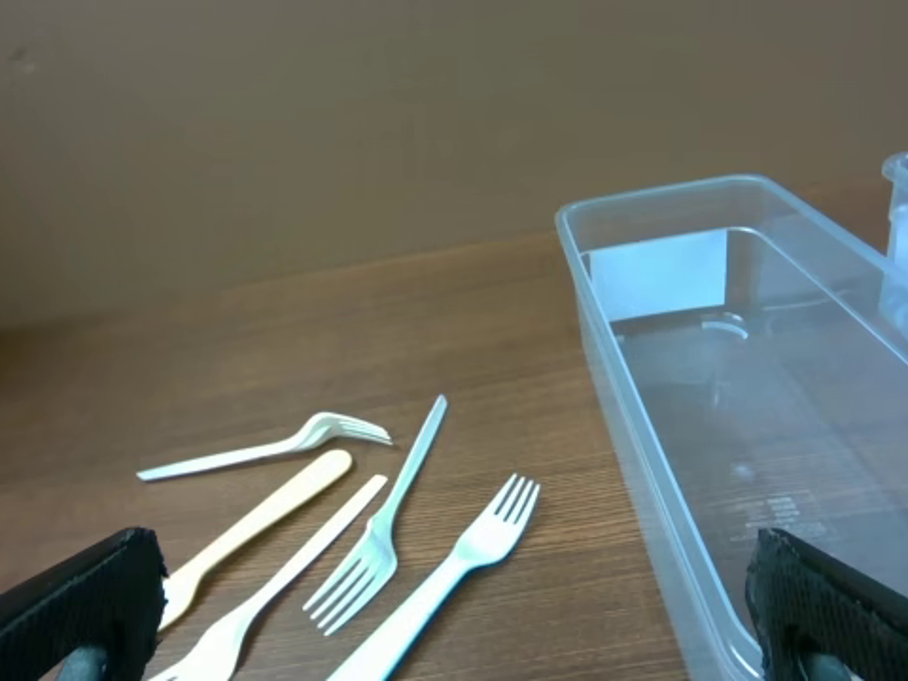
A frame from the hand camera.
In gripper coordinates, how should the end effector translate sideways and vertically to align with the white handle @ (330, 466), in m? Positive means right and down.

-0.077, 0.156

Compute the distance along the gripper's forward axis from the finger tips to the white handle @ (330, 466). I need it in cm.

22.7

